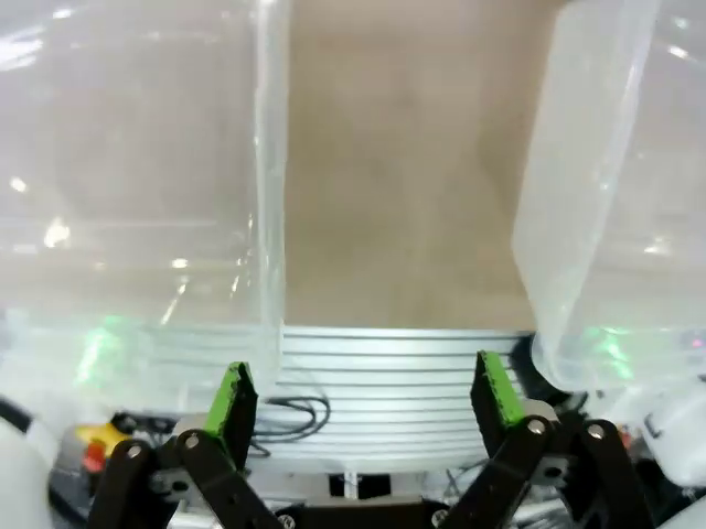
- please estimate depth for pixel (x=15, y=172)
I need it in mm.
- 196 millimeters
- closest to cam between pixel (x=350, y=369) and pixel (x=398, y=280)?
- pixel (x=398, y=280)
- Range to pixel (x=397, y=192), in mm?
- 223 millimeters
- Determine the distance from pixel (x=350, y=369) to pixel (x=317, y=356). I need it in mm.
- 50 millimeters
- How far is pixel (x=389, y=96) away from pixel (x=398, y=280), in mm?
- 116 millimeters
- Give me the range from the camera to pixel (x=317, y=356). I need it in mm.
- 498 millimeters
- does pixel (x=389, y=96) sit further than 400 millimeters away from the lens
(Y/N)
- N
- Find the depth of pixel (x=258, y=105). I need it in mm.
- 192 millimeters
